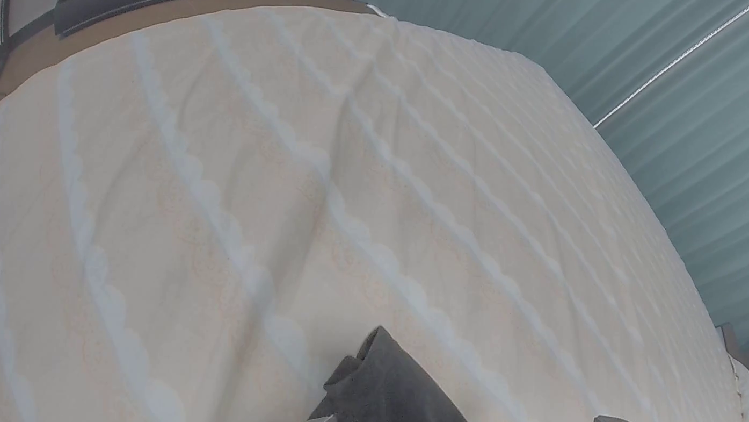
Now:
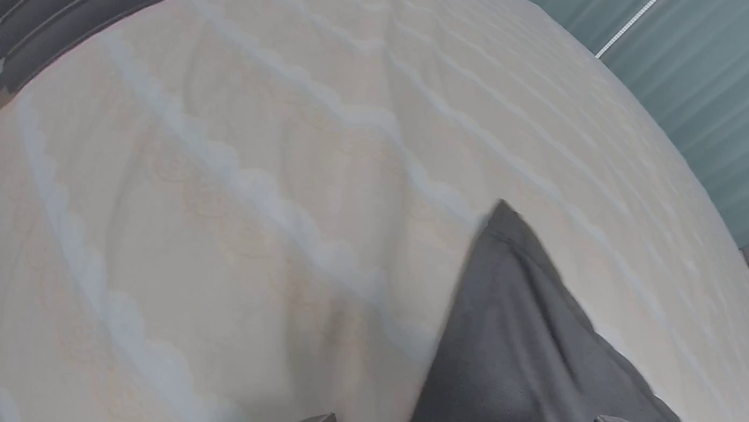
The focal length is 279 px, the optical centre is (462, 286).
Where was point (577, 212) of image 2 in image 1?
[492, 261]
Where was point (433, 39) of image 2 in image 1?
[405, 91]
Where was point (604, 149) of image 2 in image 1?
[555, 209]
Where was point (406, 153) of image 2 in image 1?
[330, 188]
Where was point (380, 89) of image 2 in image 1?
[330, 132]
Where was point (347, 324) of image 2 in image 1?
[235, 308]
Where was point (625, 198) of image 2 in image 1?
[563, 256]
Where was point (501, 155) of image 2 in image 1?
[424, 201]
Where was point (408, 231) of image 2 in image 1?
[306, 250]
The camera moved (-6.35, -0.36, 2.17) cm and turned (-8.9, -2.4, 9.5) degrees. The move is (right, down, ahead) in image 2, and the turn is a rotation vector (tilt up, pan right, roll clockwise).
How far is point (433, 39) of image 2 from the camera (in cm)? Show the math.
Match in image 1: (405, 91)
Lens distortion: too large to triangulate
Depth by eye ≈ 21.7 cm
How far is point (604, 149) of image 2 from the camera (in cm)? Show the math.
Match in image 1: (555, 209)
Lens distortion: too large to triangulate
Depth by eye ≈ 30.8 cm
